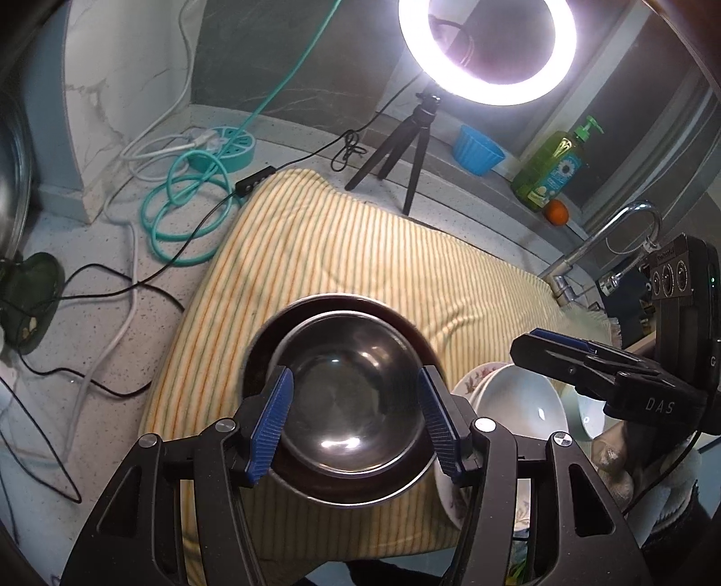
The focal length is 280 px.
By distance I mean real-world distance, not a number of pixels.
**So how far is the spot at (283,471) from the spot at (364,528)?**
4.6 in

**Is the spot at (332,193) nearer the camera than the spot at (364,528), or is it the reverse?**
The spot at (364,528)

**Hey, which is nearer the camera, the spot at (361,513) or the spot at (283,471)?**
The spot at (283,471)

**Distance of the spot at (529,421) from the lens?**
10.4 in

